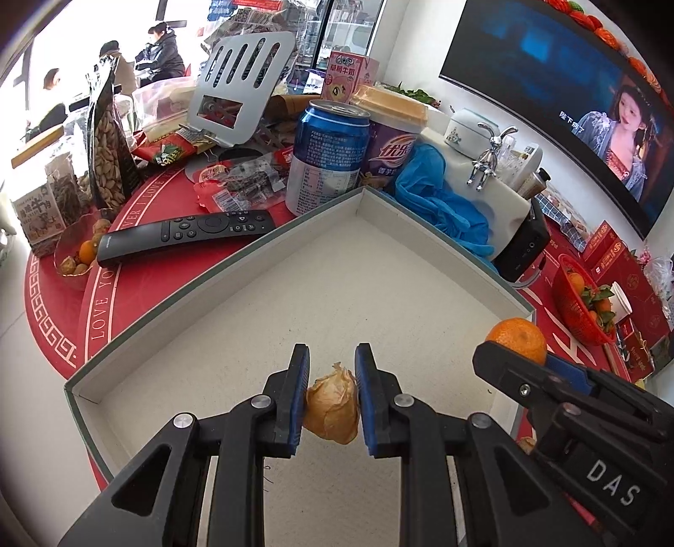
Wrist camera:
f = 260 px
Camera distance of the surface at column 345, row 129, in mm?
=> 171mm or so.
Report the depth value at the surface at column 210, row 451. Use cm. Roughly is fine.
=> 6cm.
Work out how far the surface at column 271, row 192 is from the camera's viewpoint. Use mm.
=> Roughly 247mm from the viewpoint.
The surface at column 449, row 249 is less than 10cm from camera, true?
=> No.
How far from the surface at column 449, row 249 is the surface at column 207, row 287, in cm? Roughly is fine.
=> It's about 20cm.
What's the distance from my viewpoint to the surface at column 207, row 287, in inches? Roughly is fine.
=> It's about 5in away.
